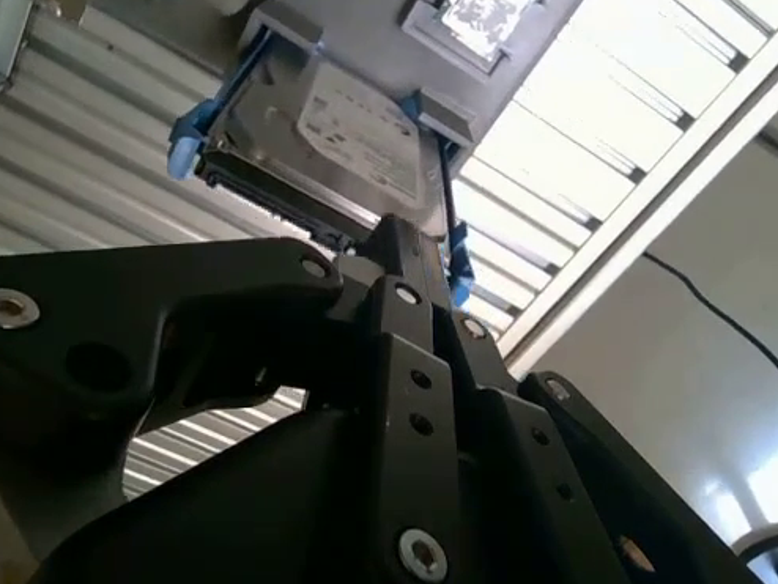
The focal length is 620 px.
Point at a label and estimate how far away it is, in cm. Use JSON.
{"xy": [351, 123], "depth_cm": 27.6}
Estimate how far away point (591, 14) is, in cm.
32.7
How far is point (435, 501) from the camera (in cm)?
6.9
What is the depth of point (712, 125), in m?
0.357
